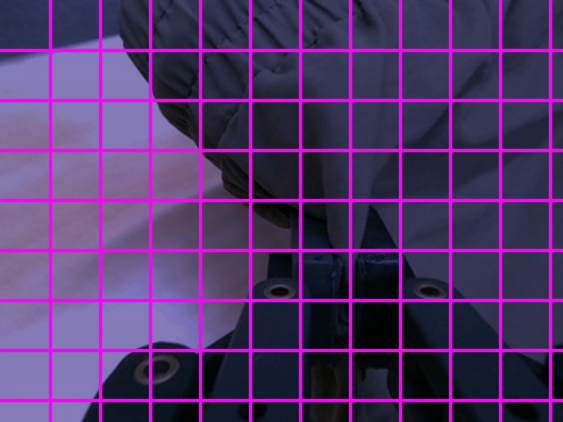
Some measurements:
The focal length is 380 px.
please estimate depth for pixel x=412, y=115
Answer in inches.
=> 4.2 inches
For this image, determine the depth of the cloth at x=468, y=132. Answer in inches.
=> 5.9 inches
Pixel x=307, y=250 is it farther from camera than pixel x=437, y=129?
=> no
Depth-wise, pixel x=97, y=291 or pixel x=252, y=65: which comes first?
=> pixel x=252, y=65
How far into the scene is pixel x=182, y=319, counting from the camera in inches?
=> 7.0 inches
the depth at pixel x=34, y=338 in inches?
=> 6.4 inches
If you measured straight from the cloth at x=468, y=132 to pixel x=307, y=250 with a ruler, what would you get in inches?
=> 4.0 inches
